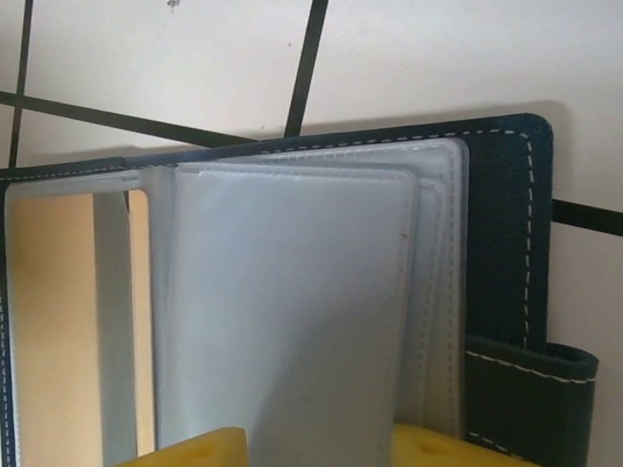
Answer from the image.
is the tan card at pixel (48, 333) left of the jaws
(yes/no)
Yes.
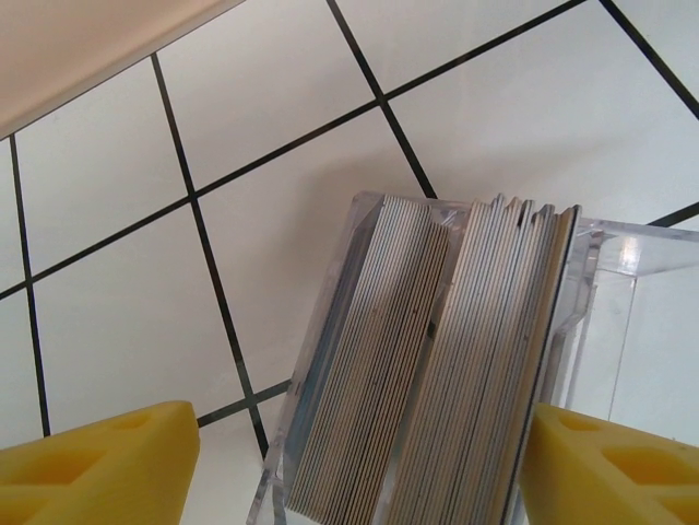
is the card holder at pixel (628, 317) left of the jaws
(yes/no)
No.
